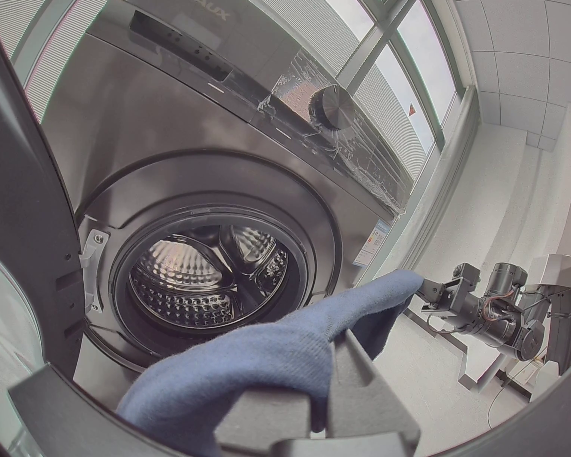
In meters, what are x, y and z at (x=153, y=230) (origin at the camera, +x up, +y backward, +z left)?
(-0.005, -0.203, 0.151)

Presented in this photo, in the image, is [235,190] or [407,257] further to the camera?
[407,257]

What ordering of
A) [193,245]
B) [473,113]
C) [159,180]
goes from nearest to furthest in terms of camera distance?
[159,180] < [193,245] < [473,113]

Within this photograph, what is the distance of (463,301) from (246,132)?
1.198ft

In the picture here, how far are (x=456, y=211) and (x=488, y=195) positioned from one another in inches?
17.93

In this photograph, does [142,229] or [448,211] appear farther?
[448,211]

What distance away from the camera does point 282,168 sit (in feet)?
0.77

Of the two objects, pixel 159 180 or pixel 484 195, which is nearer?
pixel 159 180

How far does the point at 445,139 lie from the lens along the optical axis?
1.51 metres

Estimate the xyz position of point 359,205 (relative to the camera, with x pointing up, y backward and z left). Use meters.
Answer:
(0.039, -0.319, -0.128)

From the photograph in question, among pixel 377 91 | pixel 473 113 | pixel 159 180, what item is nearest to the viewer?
pixel 159 180

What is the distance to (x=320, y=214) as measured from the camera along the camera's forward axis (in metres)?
0.30

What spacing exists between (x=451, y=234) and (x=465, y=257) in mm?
316

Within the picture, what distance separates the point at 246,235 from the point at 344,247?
1.068ft

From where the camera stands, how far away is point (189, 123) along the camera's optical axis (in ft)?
0.56

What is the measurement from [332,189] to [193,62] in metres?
0.23

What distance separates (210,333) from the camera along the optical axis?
1.274 feet

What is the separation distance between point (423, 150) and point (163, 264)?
7.379 feet

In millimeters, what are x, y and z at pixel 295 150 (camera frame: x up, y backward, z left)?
(95, -227, -11)

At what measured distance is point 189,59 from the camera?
0.14 m

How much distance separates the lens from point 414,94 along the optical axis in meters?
1.18

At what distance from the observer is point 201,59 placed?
0.14 meters

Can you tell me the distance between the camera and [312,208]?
28.7 cm
